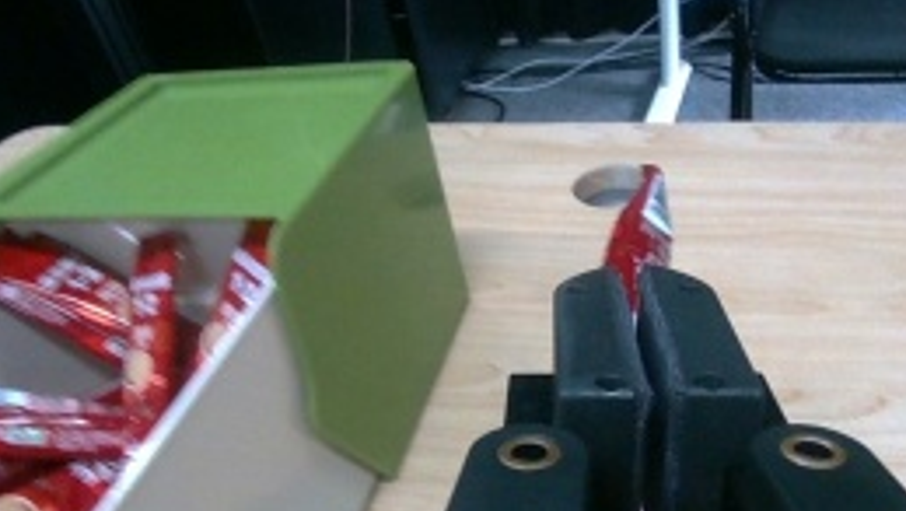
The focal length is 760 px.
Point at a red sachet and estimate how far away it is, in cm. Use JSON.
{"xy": [29, 274], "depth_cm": 26.9}
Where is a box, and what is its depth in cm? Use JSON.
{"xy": [288, 145], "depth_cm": 27.9}
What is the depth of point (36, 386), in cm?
29.4
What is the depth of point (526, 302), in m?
0.390
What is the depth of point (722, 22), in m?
2.059
